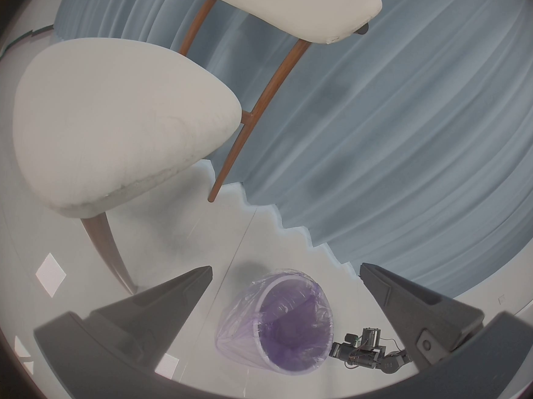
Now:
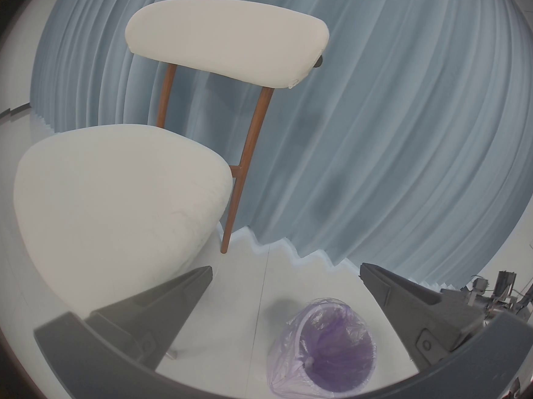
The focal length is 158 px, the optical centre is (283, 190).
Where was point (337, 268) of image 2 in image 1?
[315, 250]
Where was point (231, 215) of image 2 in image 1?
[228, 163]
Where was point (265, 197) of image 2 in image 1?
[266, 157]
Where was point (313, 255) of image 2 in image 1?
[296, 229]
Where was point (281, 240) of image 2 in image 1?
[269, 206]
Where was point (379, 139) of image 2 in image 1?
[397, 133]
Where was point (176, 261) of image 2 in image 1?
[157, 164]
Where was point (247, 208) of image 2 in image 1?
[245, 163]
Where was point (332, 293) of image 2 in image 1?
[304, 271]
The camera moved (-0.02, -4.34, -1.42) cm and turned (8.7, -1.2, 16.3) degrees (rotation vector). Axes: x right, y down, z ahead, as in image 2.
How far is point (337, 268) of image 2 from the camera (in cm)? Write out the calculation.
In image 1: (315, 250)
Lens distortion: too large to triangulate
Depth ≈ 77.6 cm
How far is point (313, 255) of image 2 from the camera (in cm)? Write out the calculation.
In image 1: (296, 229)
Lens distortion: small
Corrected for the turn = (296, 229) rotated by (-8.7, 1.2, -16.3) degrees = (314, 249)
Disparity in y = 249 - 255 = -6 px, too small to triangulate
Depth ≈ 79.6 cm
